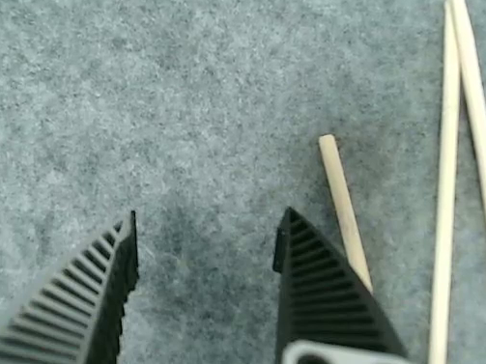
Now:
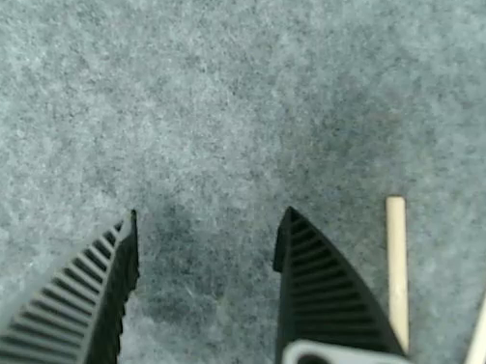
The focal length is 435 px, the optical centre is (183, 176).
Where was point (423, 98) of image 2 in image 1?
[332, 47]
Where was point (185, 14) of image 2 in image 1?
[107, 5]
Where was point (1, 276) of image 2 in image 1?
out of view
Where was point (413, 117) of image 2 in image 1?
[326, 65]
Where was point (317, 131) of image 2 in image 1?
[242, 90]
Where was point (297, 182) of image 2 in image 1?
[233, 138]
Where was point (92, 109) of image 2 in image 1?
[35, 97]
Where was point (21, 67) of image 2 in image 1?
out of view
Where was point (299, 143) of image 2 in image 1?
[228, 102]
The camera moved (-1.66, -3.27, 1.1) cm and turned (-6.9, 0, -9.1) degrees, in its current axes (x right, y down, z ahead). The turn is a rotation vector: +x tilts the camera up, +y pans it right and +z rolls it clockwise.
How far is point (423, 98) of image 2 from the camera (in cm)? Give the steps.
In image 1: (332, 47)
Lens distortion: small
Corrected for the turn = (332, 47) rotated by (6.9, 0, 9.1) degrees = (362, 15)
Parallax in y = 15 − 98 = -83 px
Pixels from centre = 15 − 176 = -161 px
Depth = (focal length × move down − pixels from centre × move ahead) ÷ parallax = (435 × (-3.27) − (-161) × 1.1) ÷ (-83) = (-1422.45 − (-177.1)) ÷ (-83) = -1245.35 ÷ (-83) = 15.0 cm
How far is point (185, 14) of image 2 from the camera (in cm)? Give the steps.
In image 1: (107, 5)
Lens distortion: small
Corrected for the turn = (107, 5) rotated by (6.9, 0, 9.1) degrees = (136, -69)
Parallax in y = -69 − 14 = -83 px
Pixels from centre = -69 − 176 = -245 px
Depth = (focal length × move down − pixels from centre × move ahead) ÷ parallax = (435 × (-3.27) − (-245) × 1.1) ÷ (-83) = (-1422.45 − (-269.5)) ÷ (-83) = -1152.95 ÷ (-83) = 13.9 cm
